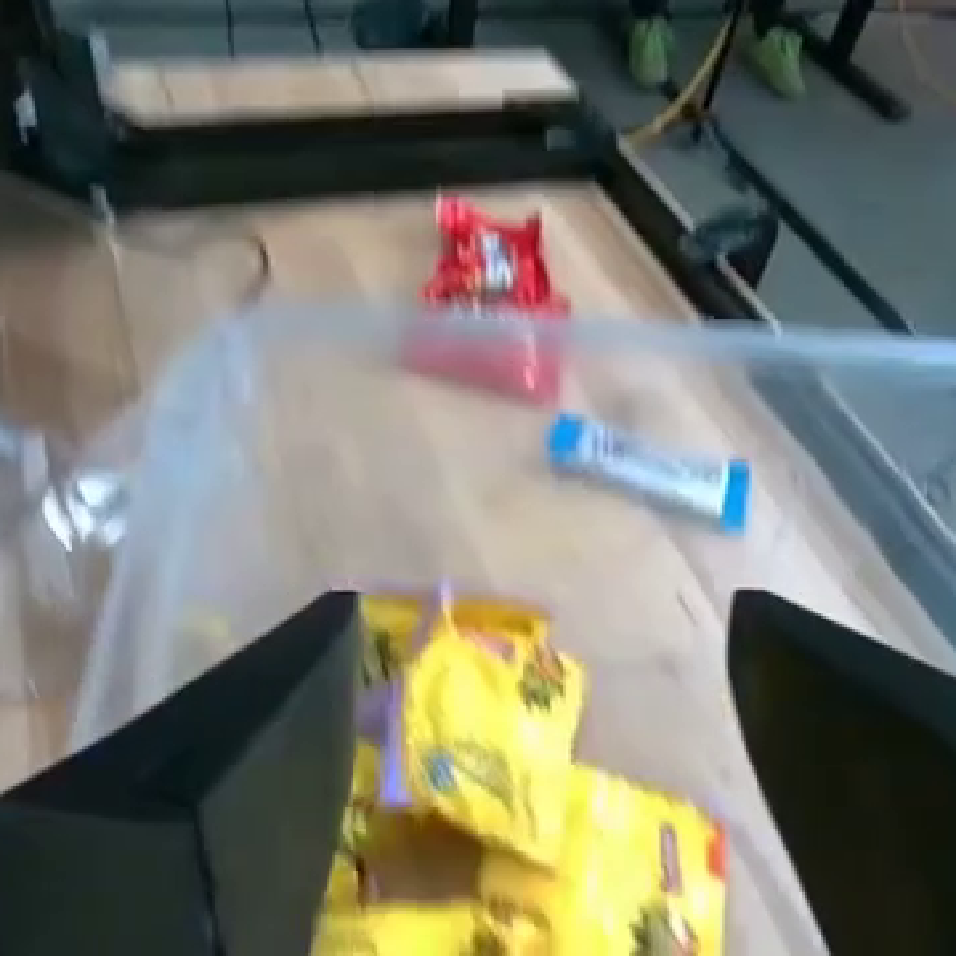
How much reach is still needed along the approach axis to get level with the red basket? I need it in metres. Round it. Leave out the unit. not in this picture
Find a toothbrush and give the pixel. not in the image
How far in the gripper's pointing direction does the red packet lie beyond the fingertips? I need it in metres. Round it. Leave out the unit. 0.39
